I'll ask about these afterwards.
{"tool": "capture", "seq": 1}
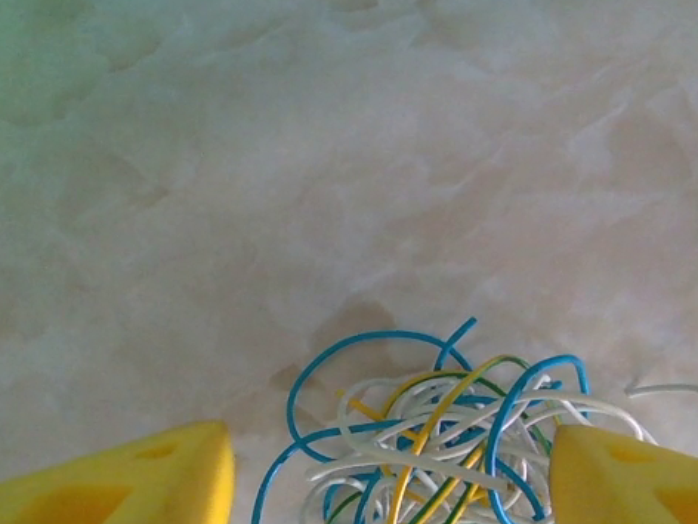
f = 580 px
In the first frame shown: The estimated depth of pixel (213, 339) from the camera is 177 mm.
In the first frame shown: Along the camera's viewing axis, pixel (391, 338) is 169 mm out.
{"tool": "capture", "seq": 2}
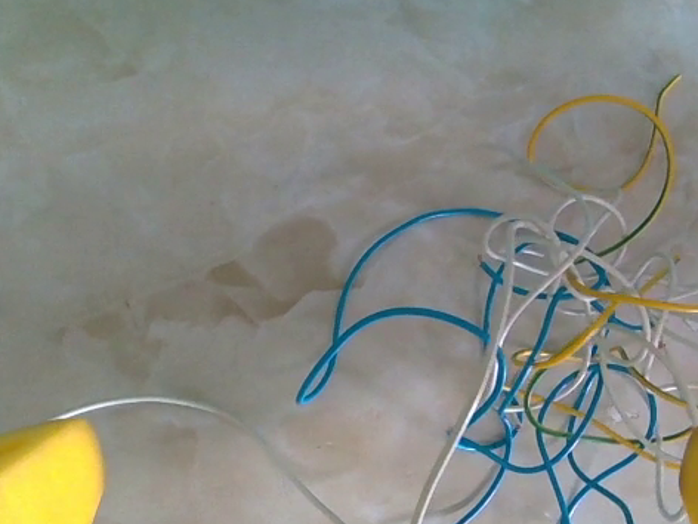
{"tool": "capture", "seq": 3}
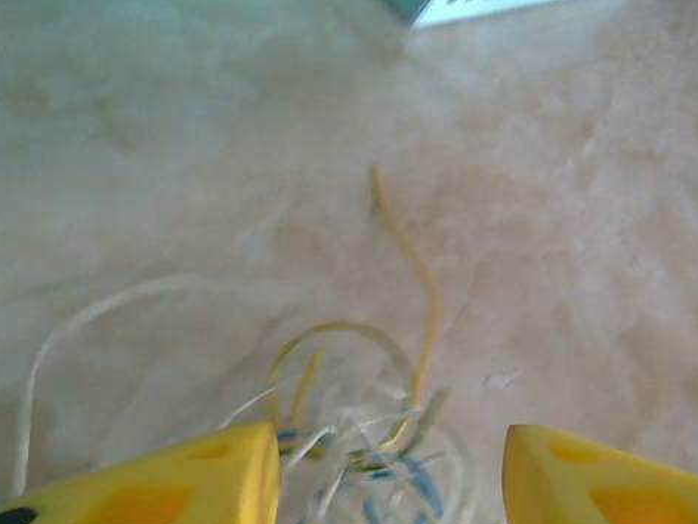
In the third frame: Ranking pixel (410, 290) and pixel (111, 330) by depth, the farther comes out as pixel (410, 290).
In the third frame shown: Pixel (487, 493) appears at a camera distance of 196 mm.
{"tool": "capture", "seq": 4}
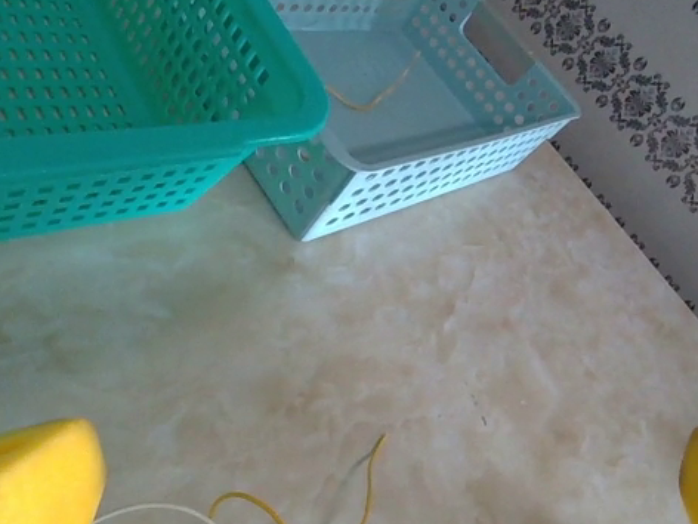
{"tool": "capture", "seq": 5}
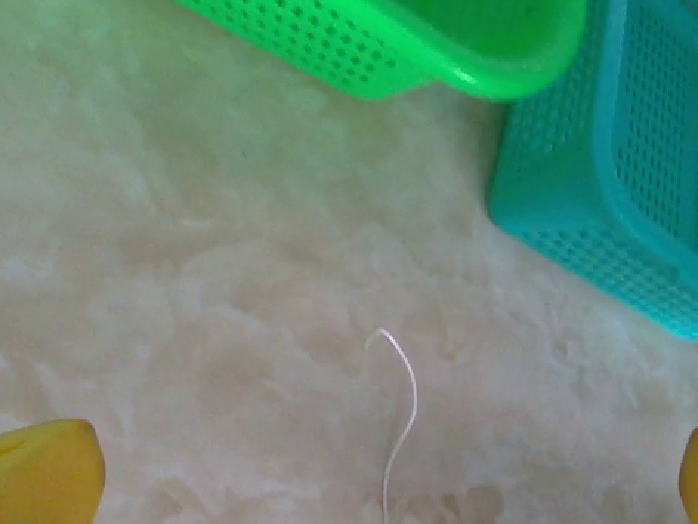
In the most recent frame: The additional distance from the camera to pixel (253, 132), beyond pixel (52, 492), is 178 mm.
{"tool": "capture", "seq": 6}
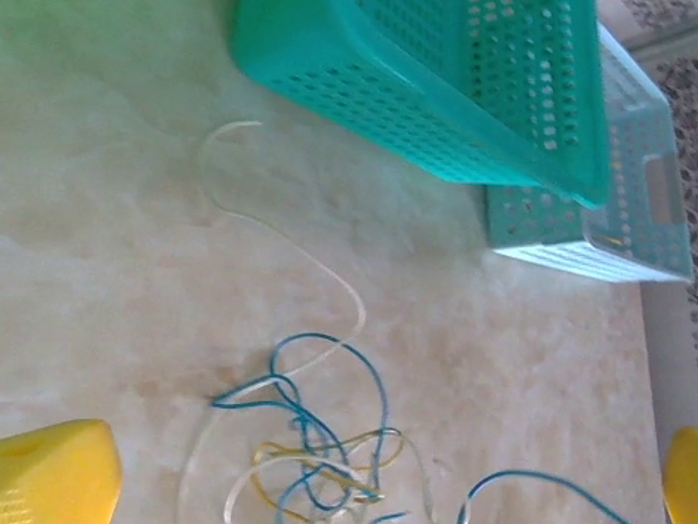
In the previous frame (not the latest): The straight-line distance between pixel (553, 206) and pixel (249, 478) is 178 mm.
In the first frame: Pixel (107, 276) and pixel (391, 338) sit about 89 mm from each other.
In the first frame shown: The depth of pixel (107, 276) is 183 mm.
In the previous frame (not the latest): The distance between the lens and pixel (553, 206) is 267 mm.
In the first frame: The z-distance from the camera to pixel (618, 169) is 162 mm.
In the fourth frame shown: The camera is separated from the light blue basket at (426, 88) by 544 mm.
